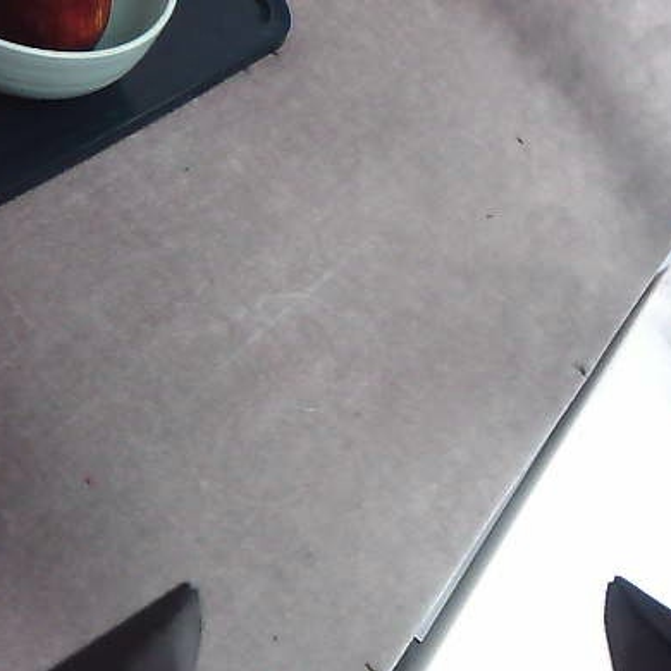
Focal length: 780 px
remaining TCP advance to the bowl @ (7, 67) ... 225 mm
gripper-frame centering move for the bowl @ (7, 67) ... left 154 mm; up 90 mm
